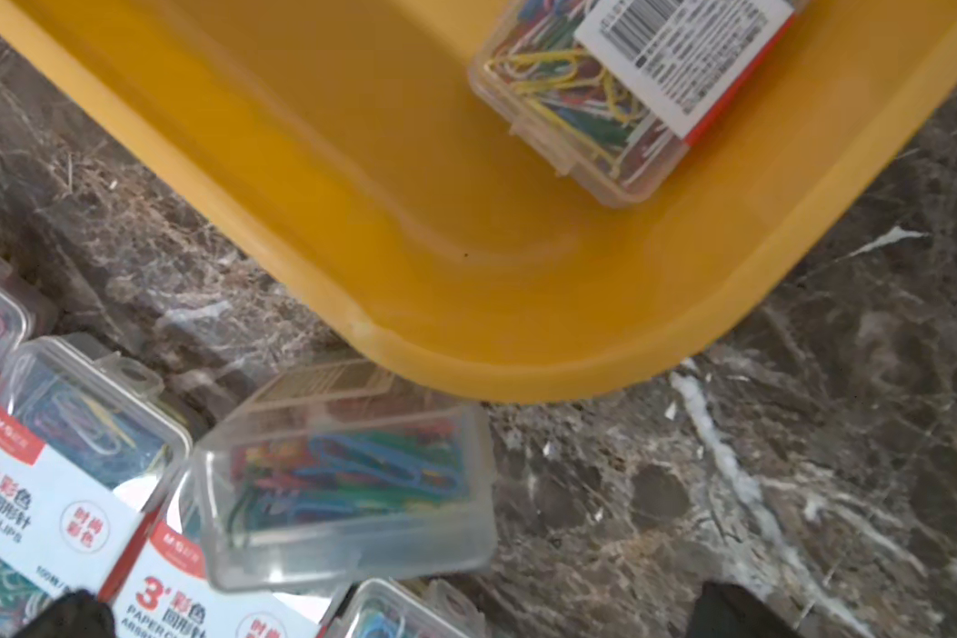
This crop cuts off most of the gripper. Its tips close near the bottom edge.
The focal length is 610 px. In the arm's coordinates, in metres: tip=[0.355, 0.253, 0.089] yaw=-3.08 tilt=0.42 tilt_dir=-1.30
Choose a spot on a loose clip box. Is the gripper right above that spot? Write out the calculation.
Loose clip box: pixel (348, 475)
Where the gripper would land: (409, 584)
Error right in the picture ~ -0.012 m
Error up in the picture ~ 0.017 m
Picture right, in the arm's axes = (cos(yaw), sin(yaw)) = (cos(-3.08), sin(-3.08)) = (-0.998, -0.062)
Picture up, in the arm's axes = (-sin(yaw), cos(yaw)) = (0.062, -0.998)
Move = error right * picture right + error up * picture up = -0.012 * (-0.998, -0.062) + 0.017 * (0.062, -0.998) = (0.013, -0.016) m
Target = tip + move = (0.355, 0.253) + (0.013, -0.016) = (0.368, 0.237) m
Length of the move = sqrt(0.013**2 + (-0.016)**2) = 0.021 m
Lined up (within 0.02 m)? 0.021 >= 0.02, so no
